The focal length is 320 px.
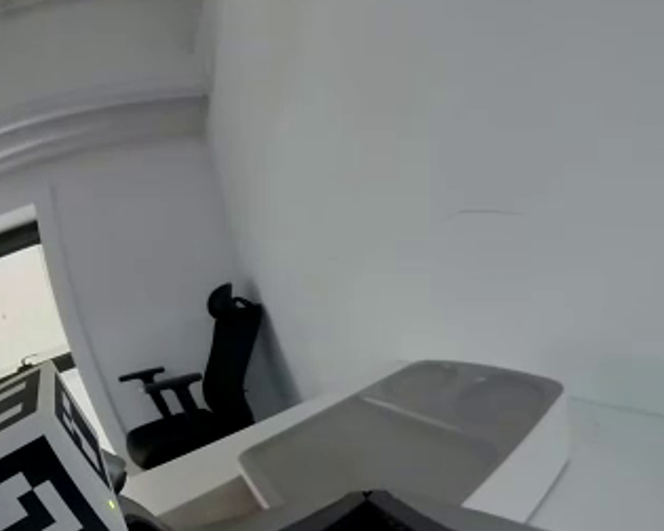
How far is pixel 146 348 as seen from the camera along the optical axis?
1675 mm

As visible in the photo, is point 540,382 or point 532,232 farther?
point 532,232

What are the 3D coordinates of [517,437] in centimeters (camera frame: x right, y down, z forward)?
(13.3, 11.8, 18.1)

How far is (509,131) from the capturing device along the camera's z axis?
36.6cm

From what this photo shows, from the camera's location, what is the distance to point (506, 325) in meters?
0.412

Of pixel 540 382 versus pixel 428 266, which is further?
pixel 428 266

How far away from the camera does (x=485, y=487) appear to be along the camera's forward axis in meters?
0.148

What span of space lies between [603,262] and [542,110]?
0.188 m

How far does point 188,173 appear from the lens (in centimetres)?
188.1

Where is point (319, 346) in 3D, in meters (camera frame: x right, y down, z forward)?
(-0.046, 0.274, 1.062)

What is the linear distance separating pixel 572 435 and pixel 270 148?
42.58 inches

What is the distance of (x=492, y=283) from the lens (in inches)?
16.85

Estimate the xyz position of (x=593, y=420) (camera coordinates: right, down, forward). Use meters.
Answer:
(0.304, 0.166, 0.267)

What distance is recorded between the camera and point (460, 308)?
19.28 inches

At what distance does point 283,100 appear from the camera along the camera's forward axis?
2.956ft

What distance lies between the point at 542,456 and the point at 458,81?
46.9cm

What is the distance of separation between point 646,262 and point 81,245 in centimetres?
220.5

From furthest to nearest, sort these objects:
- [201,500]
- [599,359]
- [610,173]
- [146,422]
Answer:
[146,422], [599,359], [610,173], [201,500]

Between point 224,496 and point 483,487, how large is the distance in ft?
0.748

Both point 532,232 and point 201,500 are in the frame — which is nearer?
point 201,500

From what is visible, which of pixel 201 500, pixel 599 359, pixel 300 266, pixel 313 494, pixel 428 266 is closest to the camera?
pixel 313 494

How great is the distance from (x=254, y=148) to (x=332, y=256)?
619 millimetres

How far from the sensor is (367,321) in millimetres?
752
